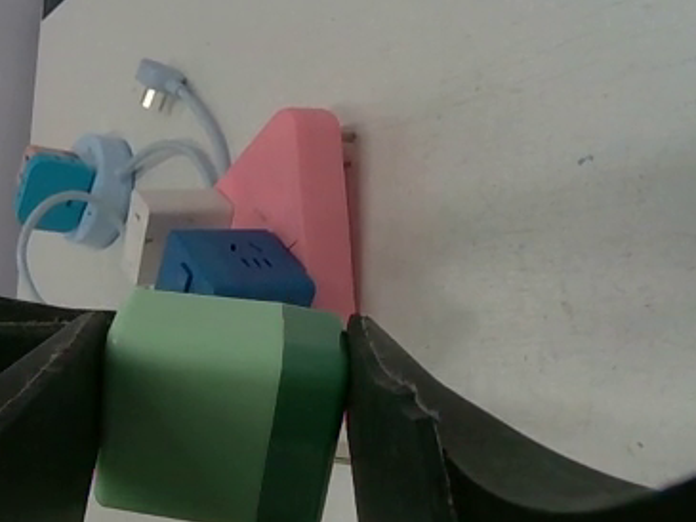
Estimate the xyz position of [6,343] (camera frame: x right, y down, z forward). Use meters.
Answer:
(-0.098, 0.024, 0.204)

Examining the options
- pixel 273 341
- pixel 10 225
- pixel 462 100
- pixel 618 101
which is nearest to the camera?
pixel 273 341

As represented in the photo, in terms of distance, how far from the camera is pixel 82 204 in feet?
2.036

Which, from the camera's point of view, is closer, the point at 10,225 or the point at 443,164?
the point at 443,164

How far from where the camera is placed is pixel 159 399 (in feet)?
0.440

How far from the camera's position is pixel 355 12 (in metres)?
0.445

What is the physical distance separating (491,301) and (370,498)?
0.784ft

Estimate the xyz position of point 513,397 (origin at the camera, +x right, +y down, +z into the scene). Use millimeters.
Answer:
(72, 60, 338)

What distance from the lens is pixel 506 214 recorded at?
352 millimetres

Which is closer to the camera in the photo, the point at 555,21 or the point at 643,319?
the point at 643,319

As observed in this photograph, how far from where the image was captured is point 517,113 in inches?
13.93

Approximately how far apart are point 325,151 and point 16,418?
1.061 ft

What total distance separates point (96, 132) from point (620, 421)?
56.7 cm

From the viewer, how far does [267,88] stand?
0.502m

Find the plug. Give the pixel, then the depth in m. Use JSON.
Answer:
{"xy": [157, 79], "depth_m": 0.565}

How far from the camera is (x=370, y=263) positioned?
1.348ft

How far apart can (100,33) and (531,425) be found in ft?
1.960

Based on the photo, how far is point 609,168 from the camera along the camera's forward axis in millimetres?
318
